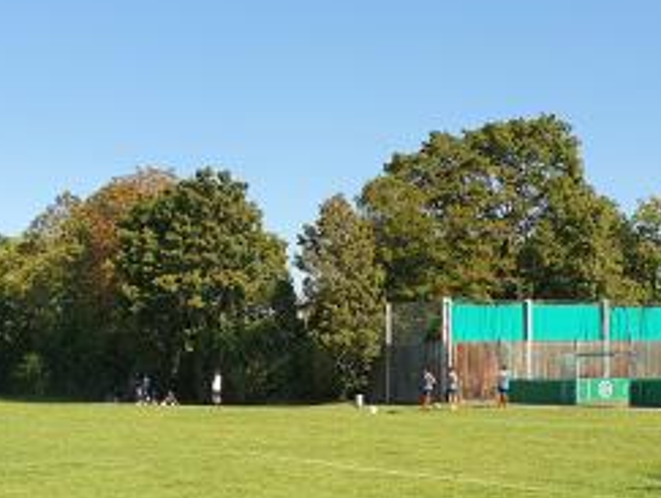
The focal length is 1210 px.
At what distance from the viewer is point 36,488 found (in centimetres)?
1539

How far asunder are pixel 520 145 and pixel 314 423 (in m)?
37.2

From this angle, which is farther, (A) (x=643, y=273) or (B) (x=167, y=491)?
(A) (x=643, y=273)

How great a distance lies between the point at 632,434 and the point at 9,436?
1357 centimetres

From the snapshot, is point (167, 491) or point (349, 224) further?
point (349, 224)

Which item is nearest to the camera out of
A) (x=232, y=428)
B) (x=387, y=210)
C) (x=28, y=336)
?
(x=232, y=428)

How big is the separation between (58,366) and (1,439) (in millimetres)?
48836

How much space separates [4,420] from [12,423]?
2040mm

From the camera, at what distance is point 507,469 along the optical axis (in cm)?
1754

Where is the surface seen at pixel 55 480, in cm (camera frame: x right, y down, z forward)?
(-378, 318, 1643)

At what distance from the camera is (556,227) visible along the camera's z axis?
2594 inches

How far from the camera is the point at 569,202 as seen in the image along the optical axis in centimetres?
6518

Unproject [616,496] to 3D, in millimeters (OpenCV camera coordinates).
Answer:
(3289, 2850, 13769)

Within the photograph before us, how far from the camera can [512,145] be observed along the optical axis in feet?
220

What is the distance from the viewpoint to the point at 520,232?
218 ft

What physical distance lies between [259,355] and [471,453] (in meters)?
39.2

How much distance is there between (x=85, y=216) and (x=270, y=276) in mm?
15038

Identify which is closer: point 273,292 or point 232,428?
point 232,428

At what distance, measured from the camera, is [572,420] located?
3249 cm

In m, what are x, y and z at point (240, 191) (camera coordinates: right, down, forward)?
(-4.49, -2.80, 60.88)

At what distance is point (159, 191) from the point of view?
219 feet

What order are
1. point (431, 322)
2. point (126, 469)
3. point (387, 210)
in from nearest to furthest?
point (126, 469), point (431, 322), point (387, 210)

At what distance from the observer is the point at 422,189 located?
2611 inches
